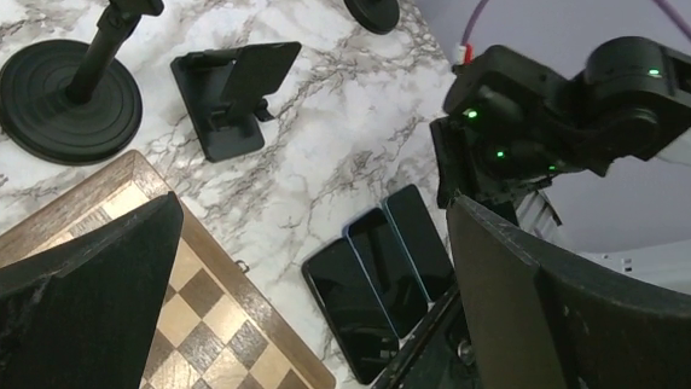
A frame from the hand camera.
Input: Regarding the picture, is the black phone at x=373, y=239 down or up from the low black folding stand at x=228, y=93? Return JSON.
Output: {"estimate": "down"}
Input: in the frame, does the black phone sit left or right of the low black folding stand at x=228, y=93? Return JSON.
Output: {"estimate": "right"}
